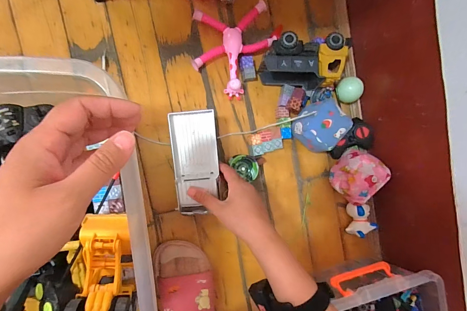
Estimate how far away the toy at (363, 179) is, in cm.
53.3
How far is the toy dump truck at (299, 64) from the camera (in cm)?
50.2
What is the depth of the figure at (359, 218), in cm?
55.8
